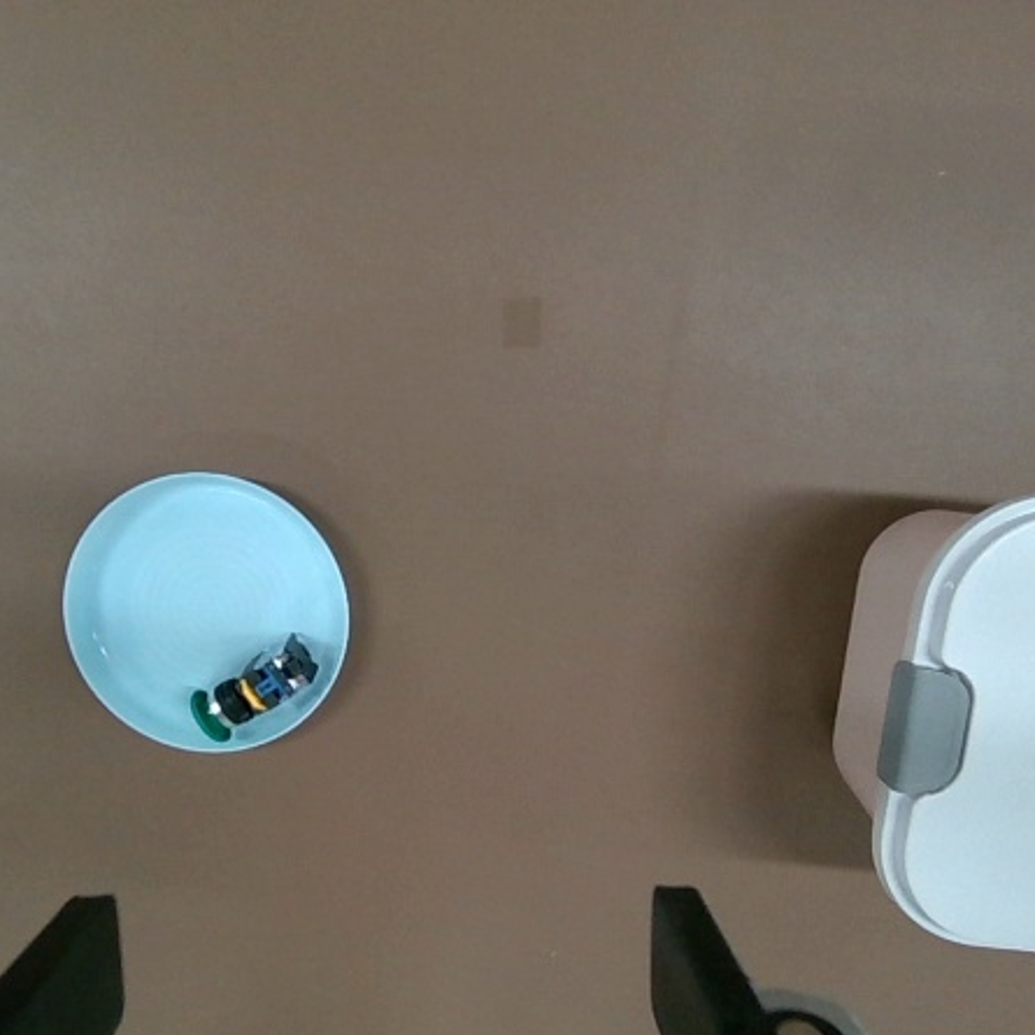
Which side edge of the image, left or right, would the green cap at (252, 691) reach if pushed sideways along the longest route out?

right

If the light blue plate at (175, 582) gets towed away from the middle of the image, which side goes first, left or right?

left

